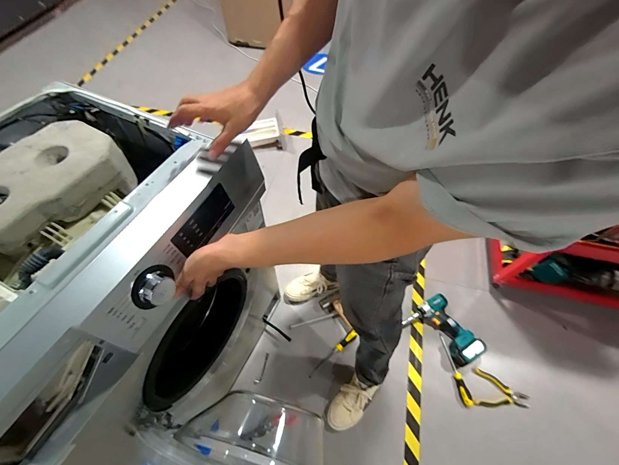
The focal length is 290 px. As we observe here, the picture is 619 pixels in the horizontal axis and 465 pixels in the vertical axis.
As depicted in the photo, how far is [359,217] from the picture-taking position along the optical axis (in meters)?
0.336

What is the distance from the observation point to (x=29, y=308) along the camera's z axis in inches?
15.11

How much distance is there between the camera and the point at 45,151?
1.865 feet

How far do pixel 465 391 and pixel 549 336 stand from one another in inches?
18.63

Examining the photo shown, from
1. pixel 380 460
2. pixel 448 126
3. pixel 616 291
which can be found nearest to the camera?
pixel 448 126

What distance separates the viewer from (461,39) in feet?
0.578

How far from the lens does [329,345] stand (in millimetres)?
1125

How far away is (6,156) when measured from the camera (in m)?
0.550

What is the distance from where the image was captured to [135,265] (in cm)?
39.7

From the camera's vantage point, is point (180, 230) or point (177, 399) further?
point (177, 399)

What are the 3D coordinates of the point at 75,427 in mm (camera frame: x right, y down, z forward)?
(-324, 269, 405)

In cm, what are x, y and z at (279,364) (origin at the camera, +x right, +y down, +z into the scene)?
(-10.9, 48.7, 108.0)

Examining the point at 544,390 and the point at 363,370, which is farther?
the point at 544,390

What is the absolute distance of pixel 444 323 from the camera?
1.147 m

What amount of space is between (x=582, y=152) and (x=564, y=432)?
4.504ft

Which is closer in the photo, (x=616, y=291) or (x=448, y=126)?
(x=448, y=126)

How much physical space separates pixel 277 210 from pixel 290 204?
9.0 cm

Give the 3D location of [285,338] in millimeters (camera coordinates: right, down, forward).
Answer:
(-91, 409, 1131)

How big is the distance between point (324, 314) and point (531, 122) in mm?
1116

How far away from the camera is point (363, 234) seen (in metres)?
0.327

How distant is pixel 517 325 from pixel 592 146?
1395 millimetres

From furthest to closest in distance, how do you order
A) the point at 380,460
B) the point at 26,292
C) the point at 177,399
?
the point at 380,460, the point at 177,399, the point at 26,292

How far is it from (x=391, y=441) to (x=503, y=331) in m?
0.611
